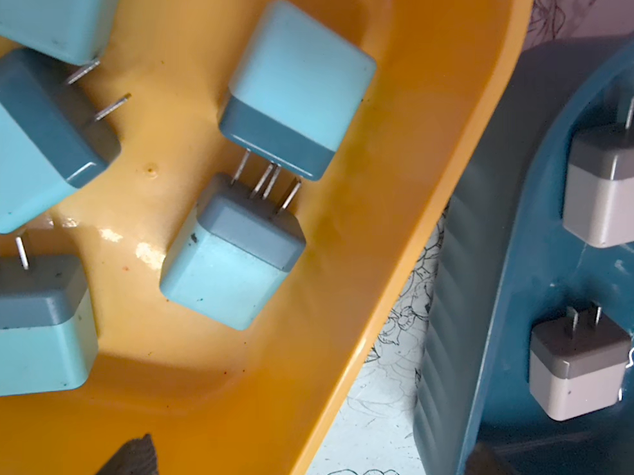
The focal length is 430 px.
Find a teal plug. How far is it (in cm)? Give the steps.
Position in the image: (19, 314)
Edges: (8, 258), (33, 392)
Size in the image = sqrt((33 - 8)^2 + (392 - 258)^2) = 136 px
Actual size: about 5.0 cm
Depth = focal length * actual size / size in the image = 430 * 5.0 / 136 = 15.8 cm
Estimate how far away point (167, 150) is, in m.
0.171
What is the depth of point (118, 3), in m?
0.149
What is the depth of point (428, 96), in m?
0.139
